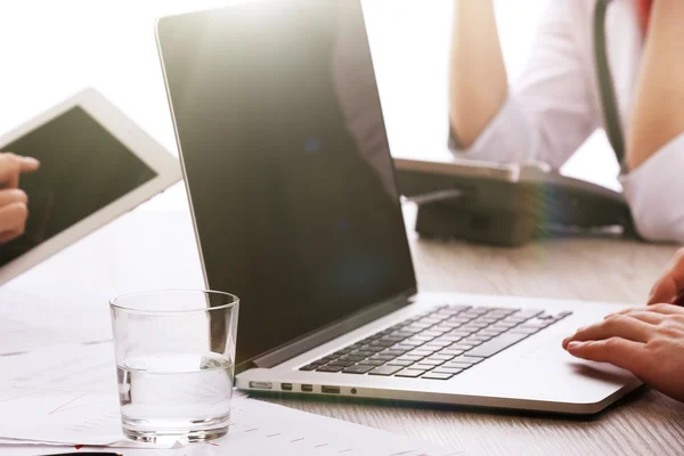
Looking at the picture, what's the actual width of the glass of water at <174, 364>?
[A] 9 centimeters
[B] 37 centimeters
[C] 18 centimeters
A

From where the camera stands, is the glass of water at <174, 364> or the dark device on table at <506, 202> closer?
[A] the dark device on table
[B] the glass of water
B

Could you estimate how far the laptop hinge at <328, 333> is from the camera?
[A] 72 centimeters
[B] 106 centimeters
B

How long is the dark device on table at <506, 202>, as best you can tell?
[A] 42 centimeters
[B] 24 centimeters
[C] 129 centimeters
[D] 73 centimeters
B

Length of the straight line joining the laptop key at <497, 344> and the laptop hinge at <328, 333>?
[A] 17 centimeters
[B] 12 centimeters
B

